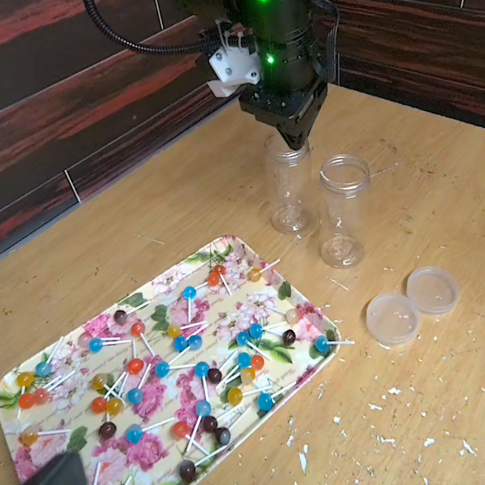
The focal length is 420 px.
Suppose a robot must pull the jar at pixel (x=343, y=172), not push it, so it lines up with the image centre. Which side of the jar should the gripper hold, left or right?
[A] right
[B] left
B
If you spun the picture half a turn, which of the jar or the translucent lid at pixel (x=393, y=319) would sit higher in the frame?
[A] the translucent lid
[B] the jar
A
